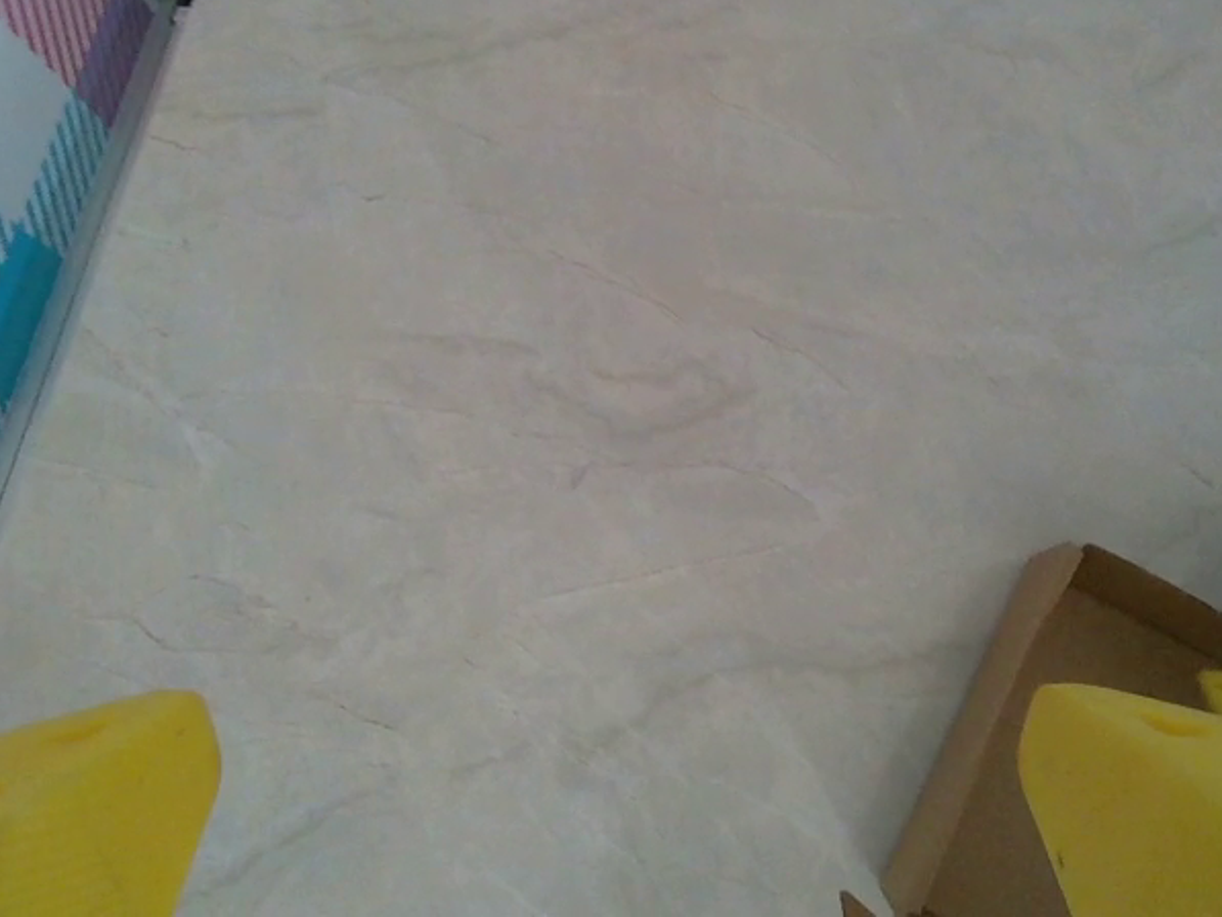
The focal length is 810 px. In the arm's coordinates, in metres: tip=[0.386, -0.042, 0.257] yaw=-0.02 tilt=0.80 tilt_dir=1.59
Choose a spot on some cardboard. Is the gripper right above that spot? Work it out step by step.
Cardboard: at (1087, 619)
Spot straight below the gripper: (639, 719)
Gap right in the image ≈ 0.177 m
Gap up in the image ≈ 0.036 m
Image right, in the arm's axes = (cos(yaw), sin(yaw)) = (cos(-0.02), sin(-0.02)) = (1.000, -0.020)
Image up, in the arm's axes = (-sin(yaw), cos(yaw)) = (0.020, 1.000)
Move = gap right · image right + gap up · image up = 0.177 · (1.000, -0.020) + 0.036 · (0.020, 1.000) = (0.178, 0.032) m
Target = tip + move = (0.386, -0.042) + (0.178, 0.032) = (0.564, -0.010) m
Distance to move = √(0.178² + 0.032²) = 0.181 m
Lined up (within 0.02 m)? 0.181 ≥ 0.02, so no
